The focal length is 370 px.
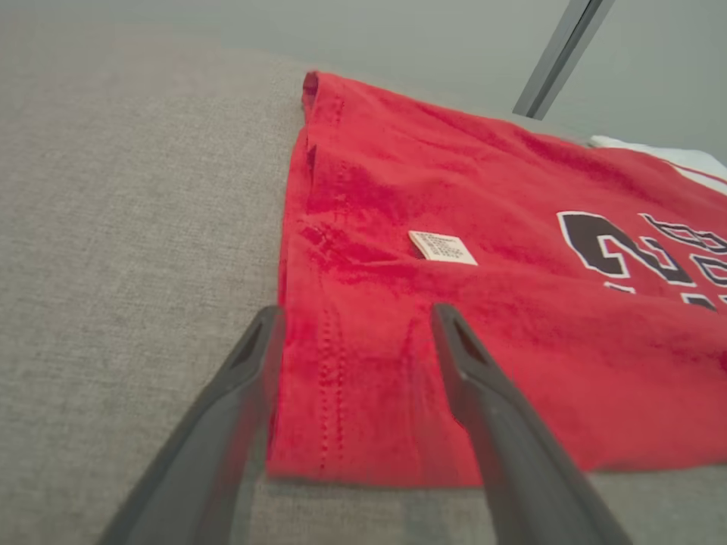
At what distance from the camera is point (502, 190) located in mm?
210

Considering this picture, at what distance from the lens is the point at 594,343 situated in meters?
0.15

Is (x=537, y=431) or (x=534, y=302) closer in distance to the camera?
(x=537, y=431)

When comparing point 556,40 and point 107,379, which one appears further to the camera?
point 556,40

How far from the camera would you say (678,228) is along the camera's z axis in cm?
24.1

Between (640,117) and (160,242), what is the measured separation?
32.47 inches

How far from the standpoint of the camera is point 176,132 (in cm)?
19.6

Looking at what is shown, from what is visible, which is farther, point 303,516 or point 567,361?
point 567,361

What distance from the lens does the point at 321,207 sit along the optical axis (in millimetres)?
162

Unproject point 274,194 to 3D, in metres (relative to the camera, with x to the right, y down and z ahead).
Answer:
(-0.042, -0.038, 0.179)

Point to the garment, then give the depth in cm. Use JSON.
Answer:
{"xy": [366, 394], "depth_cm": 11.5}

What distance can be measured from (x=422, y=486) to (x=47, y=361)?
121mm

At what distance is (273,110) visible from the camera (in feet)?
0.78

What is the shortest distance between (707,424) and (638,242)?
0.11 meters

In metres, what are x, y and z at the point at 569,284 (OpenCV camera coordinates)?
(0.091, 0.005, 0.161)

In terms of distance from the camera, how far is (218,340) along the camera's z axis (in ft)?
0.41

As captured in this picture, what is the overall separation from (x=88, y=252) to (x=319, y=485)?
11.7 centimetres

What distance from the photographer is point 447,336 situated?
0.09 meters
